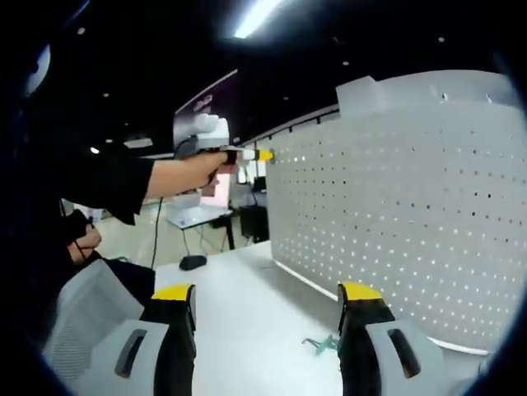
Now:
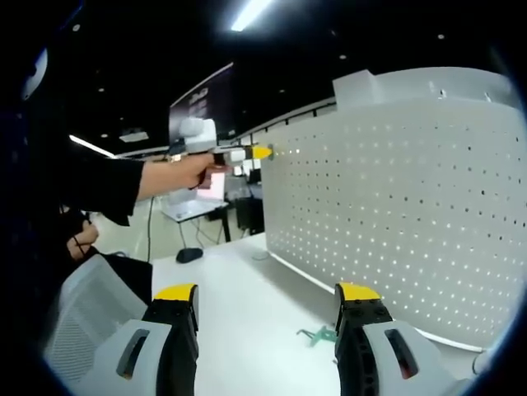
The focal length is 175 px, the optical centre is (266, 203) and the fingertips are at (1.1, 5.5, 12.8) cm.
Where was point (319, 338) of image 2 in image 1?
[325, 347]
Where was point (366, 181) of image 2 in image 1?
[372, 188]
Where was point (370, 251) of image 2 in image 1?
[376, 258]
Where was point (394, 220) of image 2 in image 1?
[400, 227]
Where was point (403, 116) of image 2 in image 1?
[408, 121]
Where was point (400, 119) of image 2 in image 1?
[405, 124]
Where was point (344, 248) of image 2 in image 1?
[350, 256]
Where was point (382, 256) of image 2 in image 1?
[389, 263]
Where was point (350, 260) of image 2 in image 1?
[356, 268]
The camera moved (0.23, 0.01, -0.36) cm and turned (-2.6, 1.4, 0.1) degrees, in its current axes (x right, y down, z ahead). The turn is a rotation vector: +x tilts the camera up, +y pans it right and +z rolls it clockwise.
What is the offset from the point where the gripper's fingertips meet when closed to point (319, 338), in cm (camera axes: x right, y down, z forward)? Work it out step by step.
Same point in image 1: (325, 347)
Lens distortion: too large to triangulate
Depth by eye ≈ 22.0 cm
Right of the camera ≈ 9.0 cm
Down from the camera ≈ 22.8 cm
Offset = (right, down, depth) − fingertips = (9.0, 22.8, 22.0) − (1.1, 5.5, 12.8) = (7.9, 17.3, 9.2) cm
Would closing now pinch that exact spot? no
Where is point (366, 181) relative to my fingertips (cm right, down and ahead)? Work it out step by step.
Same point in image 1: (372, 188)
Lens distortion: too large to triangulate
Depth by eye ≈ 24.6 cm
Right of the camera ≈ 16.0 cm
Down from the camera ≈ -3.5 cm
Offset = (right, down, depth) − fingertips = (16.0, -3.5, 24.6) − (1.1, 5.5, 12.8) = (14.9, -9.0, 11.8) cm
Would closing now pinch that exact spot? no
